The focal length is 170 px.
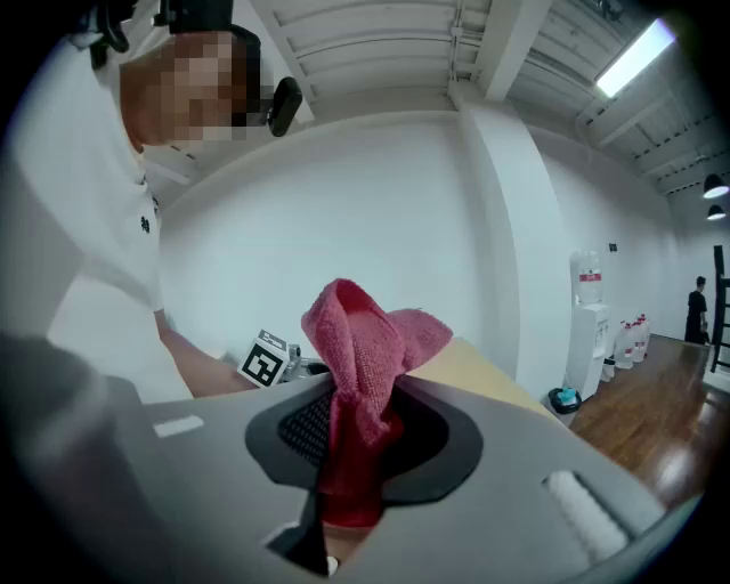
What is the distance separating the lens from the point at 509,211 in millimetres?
844

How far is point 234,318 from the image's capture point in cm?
139.7

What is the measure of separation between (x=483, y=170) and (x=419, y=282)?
3.205 ft

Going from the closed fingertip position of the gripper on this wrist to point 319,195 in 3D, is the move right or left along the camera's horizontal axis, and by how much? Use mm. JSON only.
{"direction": "left", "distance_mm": 364}

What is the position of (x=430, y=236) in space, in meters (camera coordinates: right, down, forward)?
(0.453, -0.367, 1.150)

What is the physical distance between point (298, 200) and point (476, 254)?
1.449m

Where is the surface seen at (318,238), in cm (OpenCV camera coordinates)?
(-36.3, -37.8, 126.1)

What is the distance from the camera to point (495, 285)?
1088 millimetres

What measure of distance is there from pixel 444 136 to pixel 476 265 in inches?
44.51

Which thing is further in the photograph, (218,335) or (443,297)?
(218,335)

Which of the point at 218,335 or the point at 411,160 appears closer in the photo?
the point at 411,160

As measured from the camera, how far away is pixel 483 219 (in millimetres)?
1090

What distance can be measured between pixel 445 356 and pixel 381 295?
1.881ft

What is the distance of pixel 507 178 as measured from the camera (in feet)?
2.739

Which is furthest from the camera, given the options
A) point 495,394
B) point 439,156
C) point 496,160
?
point 439,156

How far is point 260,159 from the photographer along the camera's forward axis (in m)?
1.331

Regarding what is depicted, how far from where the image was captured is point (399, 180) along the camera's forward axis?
116.7 cm

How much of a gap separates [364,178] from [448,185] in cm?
64.8

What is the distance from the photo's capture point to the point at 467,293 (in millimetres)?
1122

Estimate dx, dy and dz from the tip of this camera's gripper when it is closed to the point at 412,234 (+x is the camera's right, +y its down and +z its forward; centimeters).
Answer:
(33.1, -43.6, 106.1)

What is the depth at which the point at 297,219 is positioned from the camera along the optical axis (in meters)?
1.283

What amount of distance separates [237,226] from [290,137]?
1.014 metres

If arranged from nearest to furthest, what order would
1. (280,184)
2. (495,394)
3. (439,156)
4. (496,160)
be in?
(495,394), (496,160), (439,156), (280,184)

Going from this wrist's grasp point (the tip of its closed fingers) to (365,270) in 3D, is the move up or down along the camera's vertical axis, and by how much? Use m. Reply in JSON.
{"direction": "up", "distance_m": 0.178}

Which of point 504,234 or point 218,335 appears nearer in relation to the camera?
point 504,234

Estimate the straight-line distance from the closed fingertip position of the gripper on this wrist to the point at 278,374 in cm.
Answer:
19.1

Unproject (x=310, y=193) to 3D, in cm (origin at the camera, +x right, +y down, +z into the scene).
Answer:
(-45.3, -77.5, 126.3)
